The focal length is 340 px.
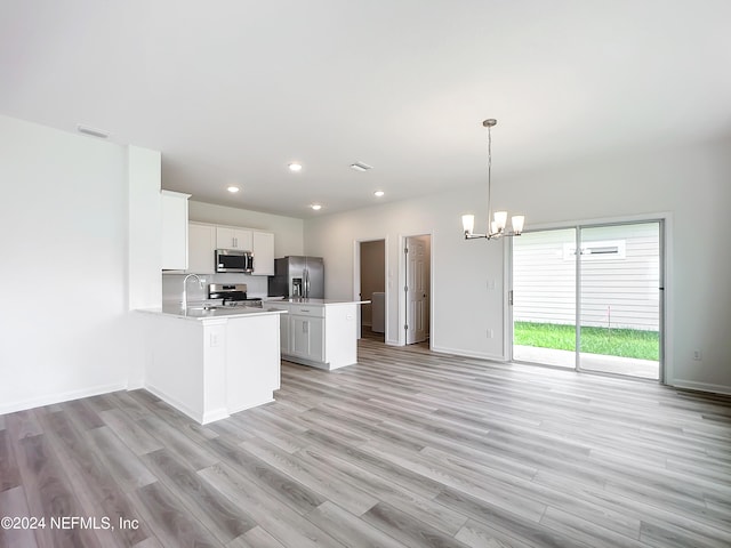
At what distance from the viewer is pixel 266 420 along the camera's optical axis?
3.00m

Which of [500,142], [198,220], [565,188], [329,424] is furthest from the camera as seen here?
[198,220]

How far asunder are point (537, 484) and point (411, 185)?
4261mm

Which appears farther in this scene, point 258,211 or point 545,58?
point 258,211

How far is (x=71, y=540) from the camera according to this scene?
162 cm

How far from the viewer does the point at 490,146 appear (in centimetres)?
381

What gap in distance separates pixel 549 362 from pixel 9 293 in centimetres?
623

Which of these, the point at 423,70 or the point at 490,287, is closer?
the point at 423,70

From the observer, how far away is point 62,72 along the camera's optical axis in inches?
96.0

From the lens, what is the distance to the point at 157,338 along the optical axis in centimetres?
360

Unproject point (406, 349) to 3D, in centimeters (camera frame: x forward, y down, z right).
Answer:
(614, 135, 72)

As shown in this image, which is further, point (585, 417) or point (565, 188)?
point (565, 188)

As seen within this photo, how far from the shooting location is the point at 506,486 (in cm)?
204

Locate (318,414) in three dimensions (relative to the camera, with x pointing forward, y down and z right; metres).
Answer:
(3.14, 1.28, -0.43)

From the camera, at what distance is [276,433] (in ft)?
9.04

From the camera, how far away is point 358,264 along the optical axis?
728 centimetres

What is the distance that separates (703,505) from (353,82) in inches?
133

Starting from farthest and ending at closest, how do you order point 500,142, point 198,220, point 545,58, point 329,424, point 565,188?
point 198,220
point 565,188
point 500,142
point 329,424
point 545,58

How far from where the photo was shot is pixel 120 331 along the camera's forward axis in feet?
12.4

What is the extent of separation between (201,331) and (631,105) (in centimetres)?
410

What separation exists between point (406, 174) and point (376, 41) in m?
2.71

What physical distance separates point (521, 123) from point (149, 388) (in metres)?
4.71

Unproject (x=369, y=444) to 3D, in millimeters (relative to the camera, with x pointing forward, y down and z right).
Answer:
(2562, 1270, 30)
